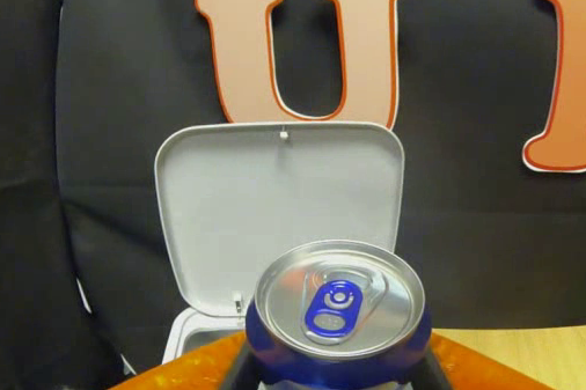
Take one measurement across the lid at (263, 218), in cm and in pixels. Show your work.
True span ≈ 23.3 cm
Endpoints: (161, 220), (398, 216)
Span in pixels = √((398 − 161)² + (220 − 216)²) = 237 px
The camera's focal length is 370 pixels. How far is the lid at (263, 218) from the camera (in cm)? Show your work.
Distance = focal length × true span ÷ span in pixels = 370 × 23.3 ÷ 237 = 36.4 cm
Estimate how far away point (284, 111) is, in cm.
60.3
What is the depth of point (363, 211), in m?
0.353
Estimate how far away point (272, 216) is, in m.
0.342
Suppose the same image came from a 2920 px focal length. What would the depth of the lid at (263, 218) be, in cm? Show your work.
Distance = focal length × true span ÷ span in pixels = 2920 × 23.3 ÷ 237 = 287.1 cm
